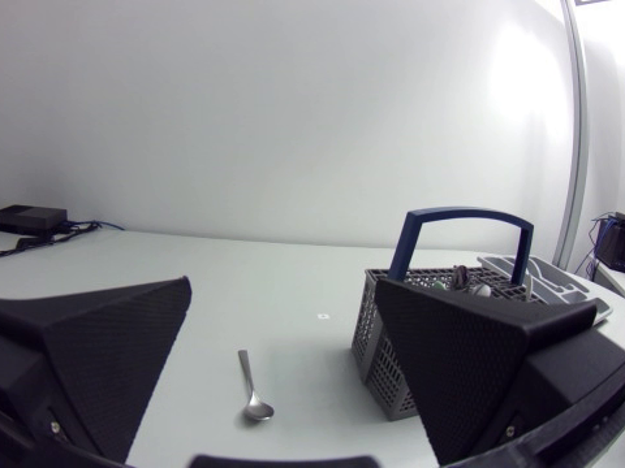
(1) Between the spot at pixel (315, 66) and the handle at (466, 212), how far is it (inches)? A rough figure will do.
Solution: 24 inches
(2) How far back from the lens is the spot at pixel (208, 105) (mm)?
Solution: Close to 675 millimetres.
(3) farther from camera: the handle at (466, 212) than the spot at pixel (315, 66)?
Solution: No
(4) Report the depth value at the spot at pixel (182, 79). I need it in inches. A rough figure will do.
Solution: Roughly 25 inches from the viewpoint.
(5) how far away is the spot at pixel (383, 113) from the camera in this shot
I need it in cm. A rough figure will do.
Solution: The spot at pixel (383, 113) sits about 77 centimetres away.
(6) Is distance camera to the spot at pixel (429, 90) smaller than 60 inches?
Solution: Yes
